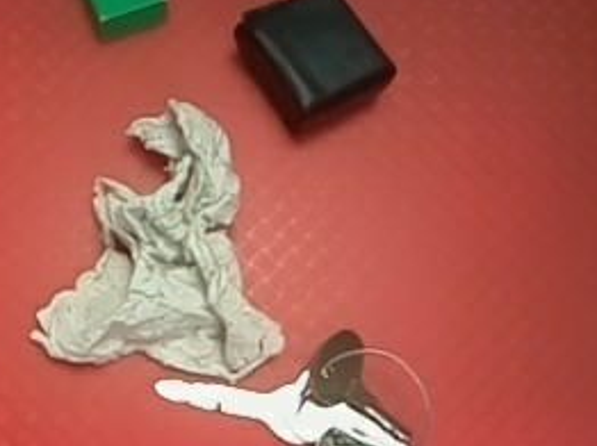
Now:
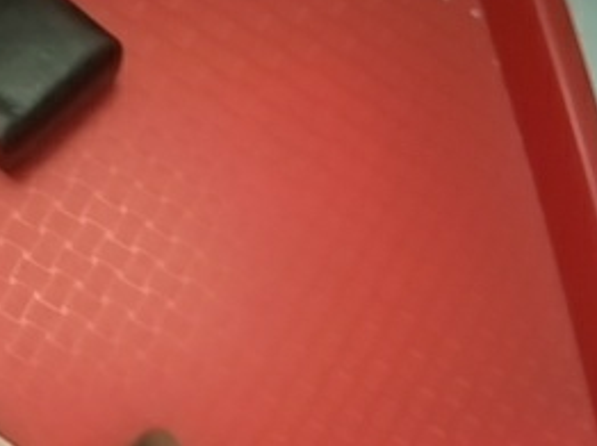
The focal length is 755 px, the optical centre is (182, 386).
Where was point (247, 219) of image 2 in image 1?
[446, 209]
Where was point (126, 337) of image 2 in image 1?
[344, 265]
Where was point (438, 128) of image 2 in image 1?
[594, 183]
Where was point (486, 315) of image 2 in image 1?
out of view
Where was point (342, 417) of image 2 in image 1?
[481, 362]
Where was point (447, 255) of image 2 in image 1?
[581, 271]
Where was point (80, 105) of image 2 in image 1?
[356, 103]
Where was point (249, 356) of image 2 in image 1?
[425, 301]
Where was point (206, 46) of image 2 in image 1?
[445, 89]
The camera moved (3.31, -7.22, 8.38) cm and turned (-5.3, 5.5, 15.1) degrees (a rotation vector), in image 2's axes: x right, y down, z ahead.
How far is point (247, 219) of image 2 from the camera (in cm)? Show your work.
Match in image 1: (446, 209)
Lens distortion: small
Without the rotation = (446, 209) rotated by (5.3, -5.5, -15.1) degrees = (310, 85)
Shift in y = 85 - 219 = -134 px
Pixels from centre = 85 - 386 = -301 px
Depth = (focal length · move down - pixels from centre · move ahead) / shift = (755 · (-7.22) - (-301) · 8.38) / (-134) = (-5451.1 - (-2522.38)) / (-134) = -2928.72 / (-134) = 21.9 cm
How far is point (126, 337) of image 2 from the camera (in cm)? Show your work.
Match in image 1: (344, 265)
Lens distortion: small
Without the rotation = (344, 265) rotated by (5.3, -5.5, -15.1) degrees = (227, 166)
Shift in y = 166 - 337 = -171 px
Pixels from centre = 166 - 386 = -220 px
Depth = (focal length · move down - pixels from centre · move ahead) / shift = (755 · (-7.22) - (-220) · 8.38) / (-171) = (-5451.1 - (-1843.6)) / (-171) = -3607.5 / (-171) = 21.1 cm
